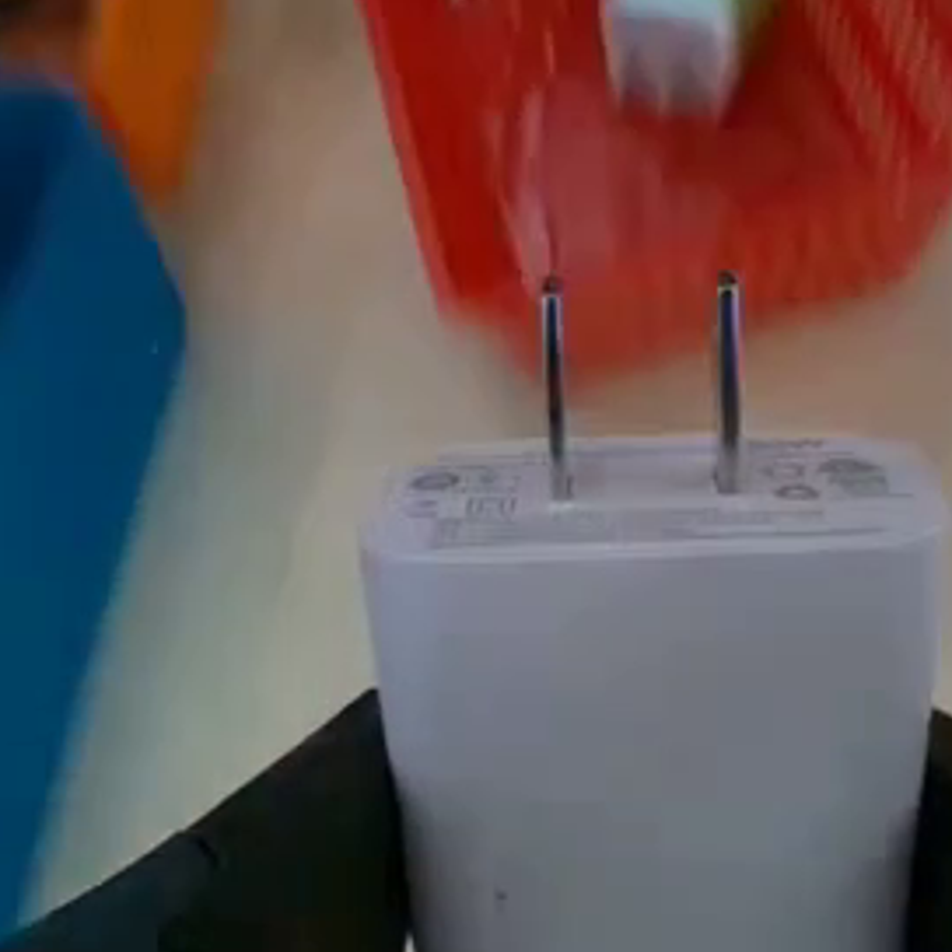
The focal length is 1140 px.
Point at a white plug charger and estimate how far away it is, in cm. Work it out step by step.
Position in the image: (652, 600)
Opposite edges: (376, 658), (932, 658)
Size in the image = 932 - 376 = 556 px
Actual size ≈ 3.8 cm
Depth = focal length · actual size / size in the image = 1140 · 3.8 / 556 = 7.8 cm
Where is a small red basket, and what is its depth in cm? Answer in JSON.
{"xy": [589, 190], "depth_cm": 28.3}
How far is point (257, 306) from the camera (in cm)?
29.2
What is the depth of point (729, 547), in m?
0.07
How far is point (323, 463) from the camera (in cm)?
27.1
